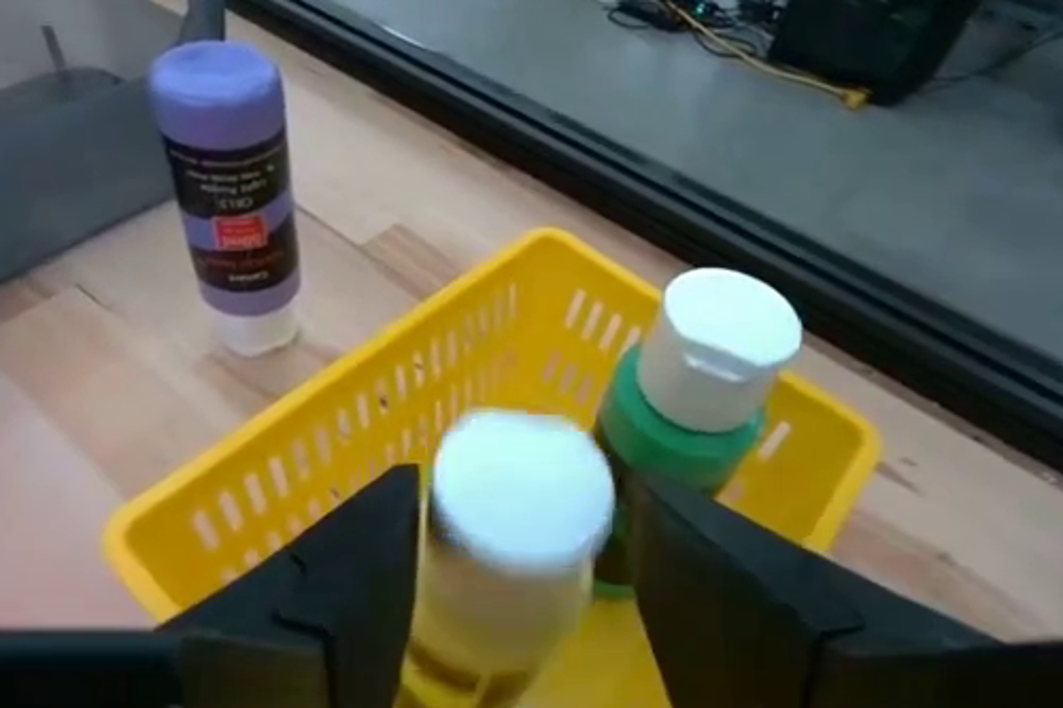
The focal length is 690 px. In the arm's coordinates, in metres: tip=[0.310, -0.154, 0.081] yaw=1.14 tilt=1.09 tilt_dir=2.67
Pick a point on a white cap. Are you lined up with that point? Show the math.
White cap: pixel (519, 490)
Where the gripper would land if lowered straight down: (526, 492)
Offset right in the picture ≈ -0.001 m
Offset up in the picture ≈ -0.002 m
Picture right, in the arm's axes = (cos(yaw), sin(yaw)) = (cos(1.14), sin(1.14)) = (0.418, 0.909)
Picture up, in the arm's axes = (-sin(yaw), cos(yaw)) = (-0.909, 0.418)
Move = offset right · picture right + offset up · picture up = -0.001 · (0.418, 0.909) + (-0.002) · (-0.909, 0.418) = (0.001, -0.002) m
Goal = tip + move = (0.310, -0.154) + (0.001, -0.002) = (0.311, -0.156) m
Distance to move = √(0.001² + (-0.002)²) = 0.002 m
Lined up (within 0.02 m)? 0.002 < 0.02, so yes
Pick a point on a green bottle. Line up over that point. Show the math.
Green bottle: pixel (696, 394)
Where the gripper would land if lowered straight down: (526, 492)
Offset right in the picture ≈ 0.036 m
Offset up in the picture ≈ 0.029 m
Picture right, in the arm's axes = (cos(yaw), sin(yaw)) = (cos(1.14), sin(1.14)) = (0.418, 0.909)
Picture up, in the arm's axes = (-sin(yaw), cos(yaw)) = (-0.909, 0.418)
Move = offset right · picture right + offset up · picture up = 0.036 · (0.418, 0.909) + 0.029 · (-0.909, 0.418) = (-0.011, 0.045) m
Goal = tip + move = (0.310, -0.154) + (-0.011, 0.045) = (0.299, -0.109) m
Distance to move = √((-0.011)² + 0.045²) = 0.046 m
Lined up before moving (within 0.02 m)? 0.046 ≥ 0.02, so no
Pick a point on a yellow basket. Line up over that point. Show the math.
Yellow basket: pixel (311, 449)
Where the gripper would land if lowered straight down: (526, 492)
Offset right in the picture ≈ -0.044 m
Offset up in the picture ≈ 0.043 m
Picture right, in the arm's axes = (cos(yaw), sin(yaw)) = (cos(1.14), sin(1.14)) = (0.418, 0.909)
Picture up, in the arm's axes = (-sin(yaw), cos(yaw)) = (-0.909, 0.418)
Move = offset right · picture right + offset up · picture up = -0.044 · (0.418, 0.909) + 0.043 · (-0.909, 0.418) = (-0.057, -0.022) m
Goal = tip + move = (0.310, -0.154) + (-0.057, -0.022) = (0.253, -0.176) m
Distance to move = √((-0.057)² + (-0.022)²) = 0.061 m
Lined up before moving (within 0.02 m)? 0.061 ≥ 0.02, so no
